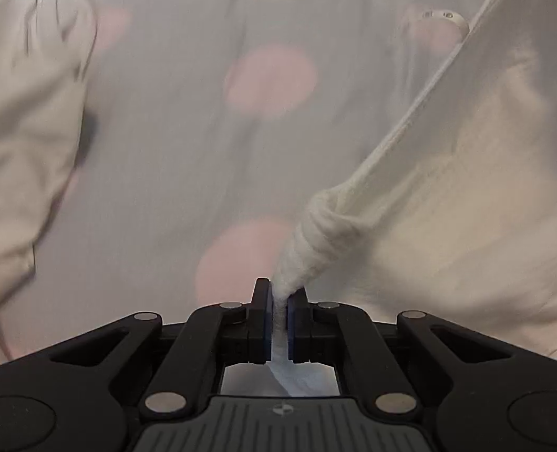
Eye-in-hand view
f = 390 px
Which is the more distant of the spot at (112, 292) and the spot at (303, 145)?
the spot at (303, 145)
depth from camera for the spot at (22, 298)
218 mm
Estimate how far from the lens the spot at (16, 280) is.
217 mm
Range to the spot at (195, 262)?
239 mm
